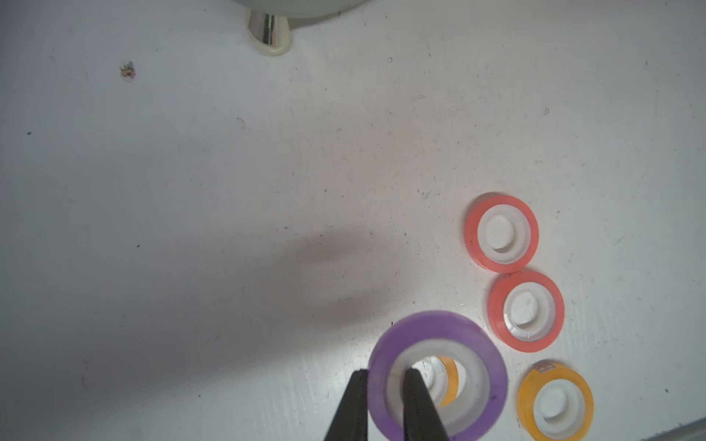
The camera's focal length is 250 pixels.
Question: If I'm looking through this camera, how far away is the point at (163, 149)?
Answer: Depth: 16.1 cm.

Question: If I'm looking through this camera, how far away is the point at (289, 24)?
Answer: Depth: 17.1 cm.

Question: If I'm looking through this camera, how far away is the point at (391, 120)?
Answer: Depth: 17.8 cm.

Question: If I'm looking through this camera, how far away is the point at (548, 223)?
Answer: Depth: 18.7 cm.

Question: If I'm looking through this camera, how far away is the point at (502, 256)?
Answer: Depth: 18.0 cm.

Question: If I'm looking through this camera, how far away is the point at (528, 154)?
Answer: Depth: 18.8 cm.

